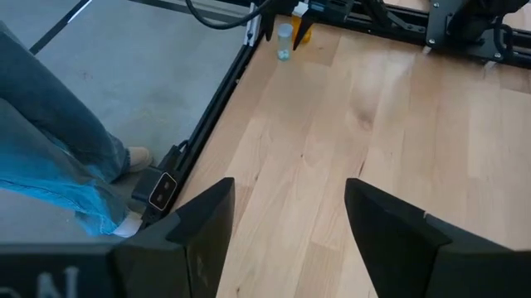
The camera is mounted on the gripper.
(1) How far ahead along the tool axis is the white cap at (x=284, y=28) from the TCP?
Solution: 38.7 cm in the pointing direction.
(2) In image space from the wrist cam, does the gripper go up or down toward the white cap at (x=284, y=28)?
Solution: Move the hand up.
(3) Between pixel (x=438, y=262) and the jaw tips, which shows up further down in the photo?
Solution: In the photo, pixel (x=438, y=262) appears further down.
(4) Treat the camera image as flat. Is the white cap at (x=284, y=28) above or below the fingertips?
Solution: In the camera image, the white cap at (x=284, y=28) is above the fingertips.
